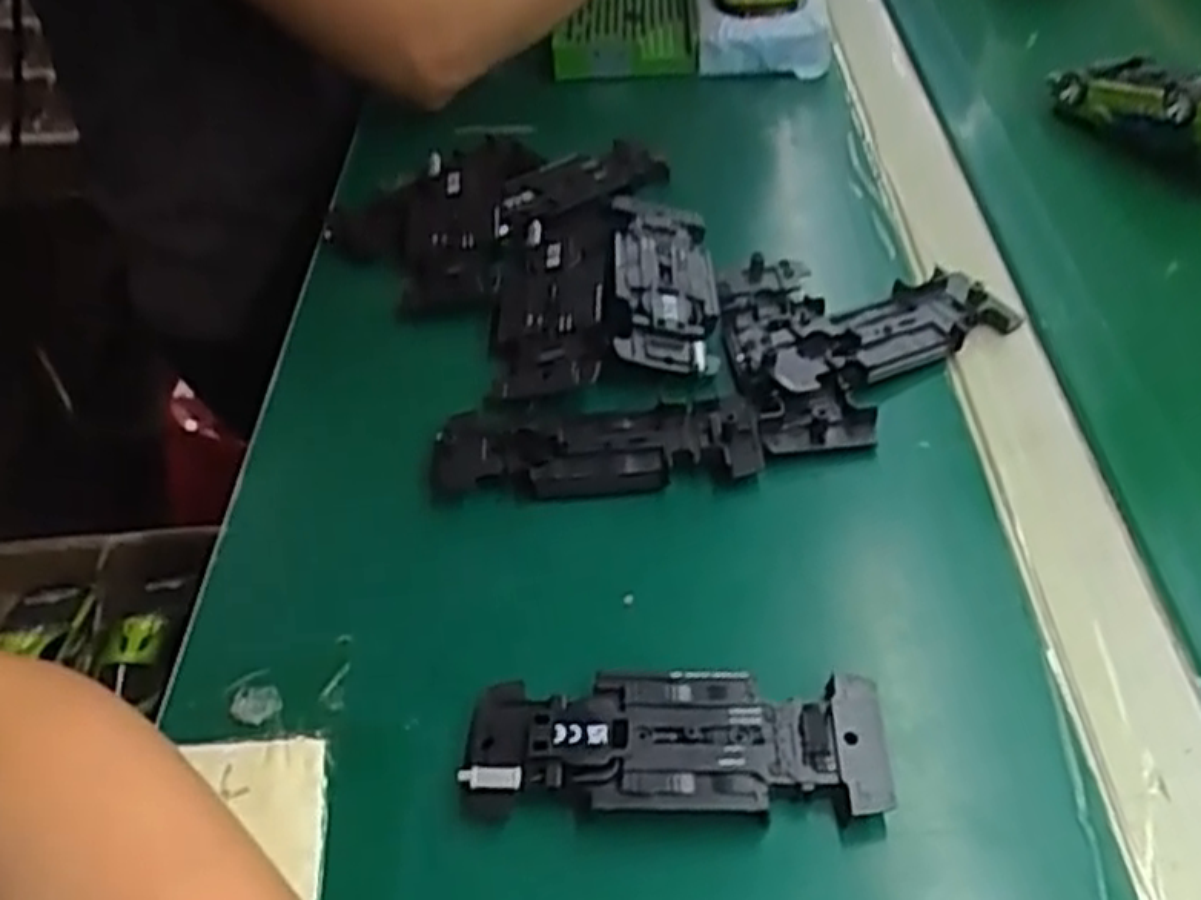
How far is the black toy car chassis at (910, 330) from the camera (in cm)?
47.4
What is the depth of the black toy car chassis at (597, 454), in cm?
43.9
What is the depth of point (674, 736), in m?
0.331
